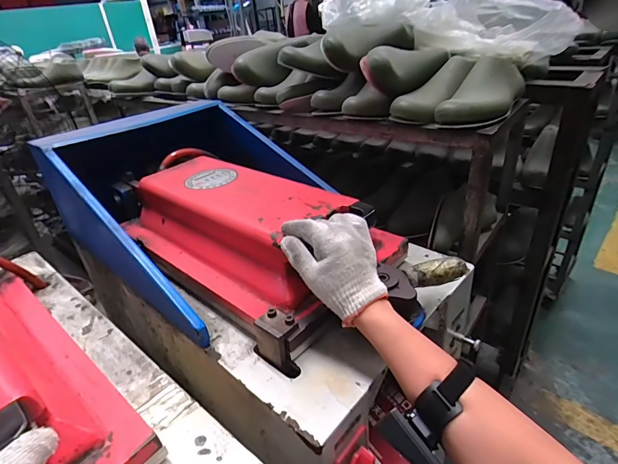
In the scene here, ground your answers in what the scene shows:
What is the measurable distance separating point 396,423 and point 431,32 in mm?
714

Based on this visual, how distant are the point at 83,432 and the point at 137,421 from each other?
0.159ft

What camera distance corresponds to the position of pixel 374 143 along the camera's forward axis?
3.677ft

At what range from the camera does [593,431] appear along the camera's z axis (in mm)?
1239

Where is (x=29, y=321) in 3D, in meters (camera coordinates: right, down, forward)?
(-0.401, 0.128, 0.544)

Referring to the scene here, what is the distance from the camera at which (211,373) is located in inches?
21.22

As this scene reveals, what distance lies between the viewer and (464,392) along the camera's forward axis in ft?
1.235

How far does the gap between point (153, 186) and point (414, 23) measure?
0.622 meters

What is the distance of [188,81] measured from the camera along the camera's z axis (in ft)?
3.479

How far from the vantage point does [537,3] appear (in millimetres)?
709

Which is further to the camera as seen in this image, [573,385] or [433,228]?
[573,385]

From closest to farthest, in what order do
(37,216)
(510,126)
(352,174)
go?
(510,126) < (352,174) < (37,216)

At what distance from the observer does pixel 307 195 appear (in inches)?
24.01

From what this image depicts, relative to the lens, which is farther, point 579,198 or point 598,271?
point 598,271

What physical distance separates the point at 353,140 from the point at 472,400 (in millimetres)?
910

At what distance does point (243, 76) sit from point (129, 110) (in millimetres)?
573

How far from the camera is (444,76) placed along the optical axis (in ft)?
2.279

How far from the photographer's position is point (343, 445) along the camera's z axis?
0.437 m

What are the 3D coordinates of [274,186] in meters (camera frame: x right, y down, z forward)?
(-0.060, -0.079, 0.655)

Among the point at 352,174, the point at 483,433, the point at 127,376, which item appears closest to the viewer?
the point at 483,433

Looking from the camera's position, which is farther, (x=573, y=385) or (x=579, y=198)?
(x=579, y=198)

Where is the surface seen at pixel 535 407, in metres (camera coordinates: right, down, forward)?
(0.784, 0.606, 1.313)

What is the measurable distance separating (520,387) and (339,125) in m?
1.203
